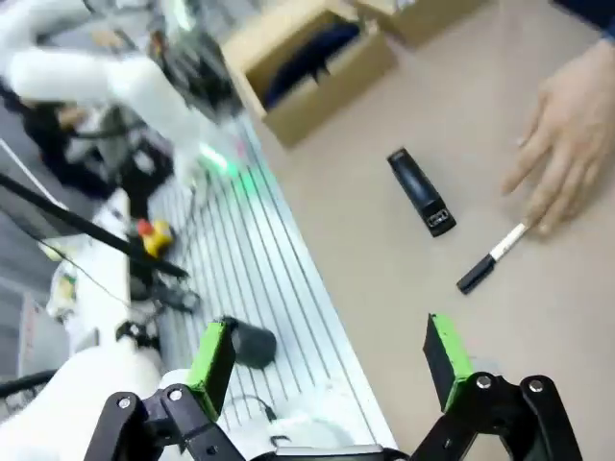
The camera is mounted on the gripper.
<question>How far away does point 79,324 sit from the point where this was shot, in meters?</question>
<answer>0.894</answer>
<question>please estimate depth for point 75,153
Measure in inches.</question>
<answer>96.5</answer>
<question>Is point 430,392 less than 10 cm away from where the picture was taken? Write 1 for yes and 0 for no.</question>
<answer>0</answer>
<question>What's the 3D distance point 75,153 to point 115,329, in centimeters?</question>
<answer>246.6</answer>
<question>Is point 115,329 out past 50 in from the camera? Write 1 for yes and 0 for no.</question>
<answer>0</answer>
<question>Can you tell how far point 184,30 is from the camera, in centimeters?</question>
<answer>198.5</answer>
